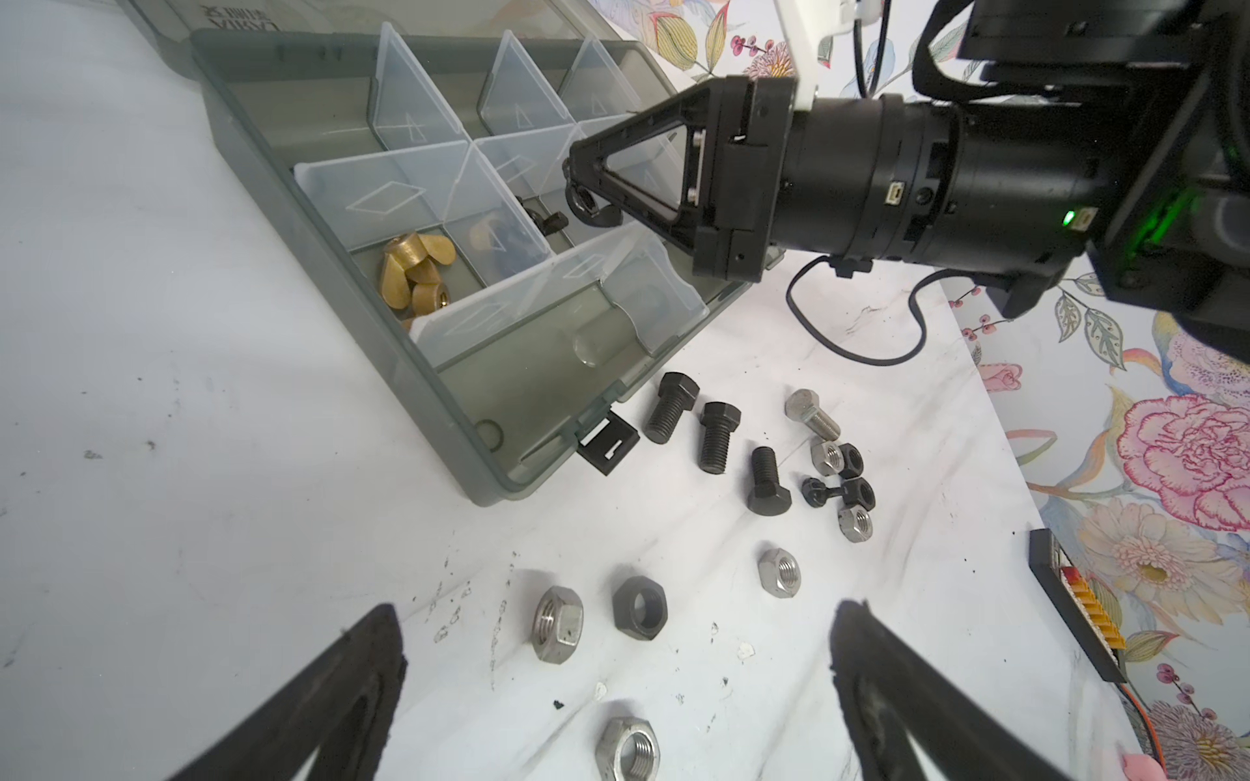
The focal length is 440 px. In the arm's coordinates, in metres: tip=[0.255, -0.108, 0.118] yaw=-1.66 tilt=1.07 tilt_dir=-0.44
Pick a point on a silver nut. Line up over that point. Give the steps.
Silver nut: pixel (557, 616)
Where the gripper would land: (467, 635)
Error right in the image ≈ 0.030 m
Error up in the image ≈ 0.006 m
Image right, in the arm's axes = (cos(yaw), sin(yaw)) = (cos(-1.66), sin(-1.66)) = (-0.089, -0.996)
Image up, in the arm's axes = (-sin(yaw), cos(yaw)) = (0.996, -0.089)
Move = error right · image right + error up · image up = 0.030 · (-0.089, -0.996) + 0.006 · (0.996, -0.089) = (0.003, -0.030) m
Goal = tip + move = (0.255, -0.108) + (0.003, -0.030) = (0.258, -0.138) m
Length of the move = √(0.003² + (-0.030)²) = 0.030 m
Lined up before moving (within 0.02 m)? 0.030 ≥ 0.02, so no
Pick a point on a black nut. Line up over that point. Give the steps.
Black nut: pixel (640, 606)
Where the gripper would land: (467, 635)
Error right in the image ≈ 0.078 m
Error up in the image ≈ 0.011 m
Image right, in the arm's axes = (cos(yaw), sin(yaw)) = (cos(-1.66), sin(-1.66)) = (-0.089, -0.996)
Image up, in the arm's axes = (-sin(yaw), cos(yaw)) = (0.996, -0.089)
Move = error right · image right + error up · image up = 0.078 · (-0.089, -0.996) + 0.011 · (0.996, -0.089) = (0.004, -0.079) m
Goal = tip + move = (0.255, -0.108) + (0.004, -0.079) = (0.259, -0.187) m
Length of the move = √(0.004² + (-0.079)²) = 0.079 m
Lined up before moving (within 0.02 m)? 0.079 ≥ 0.02, so no
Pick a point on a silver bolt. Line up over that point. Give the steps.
Silver bolt: pixel (805, 411)
Where the gripper would land: (467, 635)
Error right in the image ≈ 0.234 m
Error up in the image ≈ 0.141 m
Image right, in the arm's axes = (cos(yaw), sin(yaw)) = (cos(-1.66), sin(-1.66)) = (-0.089, -0.996)
Image up, in the arm's axes = (-sin(yaw), cos(yaw)) = (0.996, -0.089)
Move = error right · image right + error up · image up = 0.234 · (-0.089, -0.996) + 0.141 · (0.996, -0.089) = (0.120, -0.246) m
Goal = tip + move = (0.255, -0.108) + (0.120, -0.246) = (0.375, -0.354) m
Length of the move = √(0.120² + (-0.246)²) = 0.274 m
Lined up before moving (within 0.02 m)? 0.274 ≥ 0.02, so no
